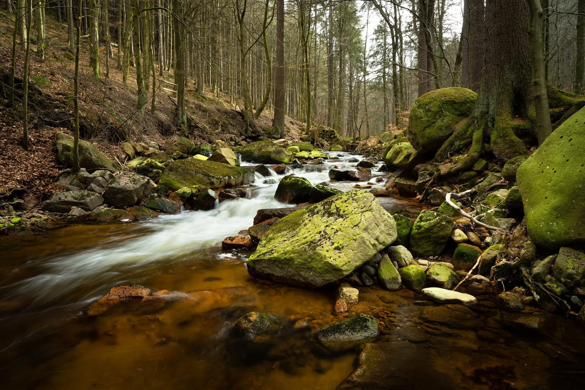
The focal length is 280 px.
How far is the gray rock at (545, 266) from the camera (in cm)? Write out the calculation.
Edge pixels: (554, 254), (535, 280)
True size: about 32.8 cm
Size in pixels = sqrt((554 - 535)^2 + (280 - 254)^2) = 32 px
Depth = focal length * true size / size in pixels = 280 * 32.8 / 32 = 287.0 cm
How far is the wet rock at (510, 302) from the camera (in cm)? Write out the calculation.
Edge pixels: (497, 296), (523, 305)
True size: about 29.6 cm
Size in pixels = sqrt((523 - 497)^2 + (305 - 296)^2) = 28 px
Depth = focal length * true size / size in pixels = 280 * 29.6 / 28 = 296.0 cm
